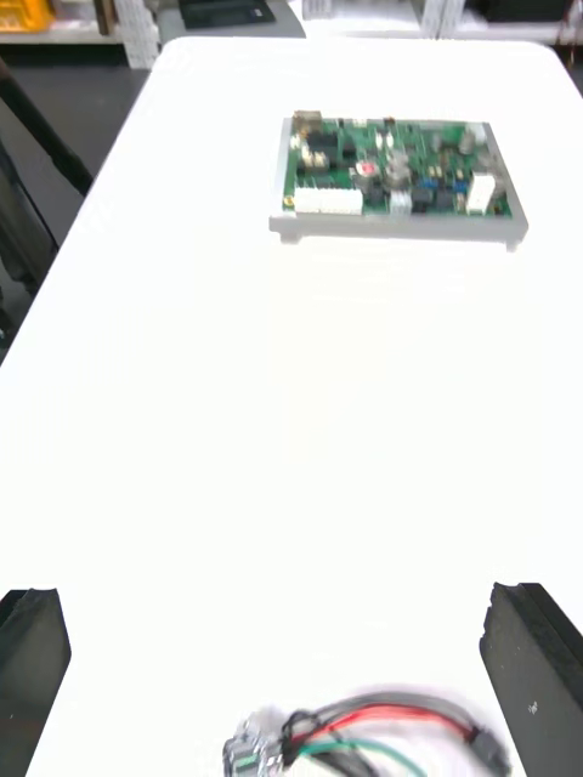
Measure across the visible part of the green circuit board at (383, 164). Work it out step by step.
Actual span: about 17.3 cm
Edges: (288, 160), (501, 171)
Span in pixels = sqrt((501 - 288)^2 + (171 - 160)^2) = 213 px
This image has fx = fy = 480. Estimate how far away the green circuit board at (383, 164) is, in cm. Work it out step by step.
Distance = focal length * actual span / span in pixels = 480 * 17.3 / 213 = 39.0 cm
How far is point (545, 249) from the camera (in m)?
0.566
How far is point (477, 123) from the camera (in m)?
0.431
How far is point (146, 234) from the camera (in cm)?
58.5
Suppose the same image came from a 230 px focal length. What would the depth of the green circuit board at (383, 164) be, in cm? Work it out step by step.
Distance = focal length * actual span / span in pixels = 230 * 17.3 / 213 = 18.7 cm
